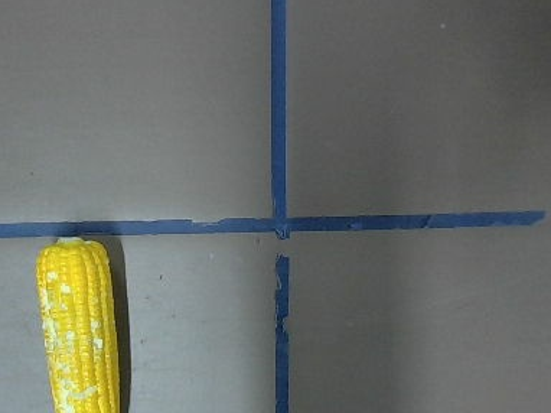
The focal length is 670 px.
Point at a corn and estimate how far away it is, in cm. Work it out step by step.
Position in the image: (72, 267)
Endpoints: (48, 370), (116, 361)
Apparent span = √((116 - 48)² + (370 - 361)²) = 69 px
Actual span ≈ 4.6 cm
Distance from the camera = focal length · actual span / apparent span = 670 · 4.6 / 69 = 44.7 cm
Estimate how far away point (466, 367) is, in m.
0.49
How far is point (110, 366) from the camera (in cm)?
45.3
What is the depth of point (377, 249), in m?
0.47
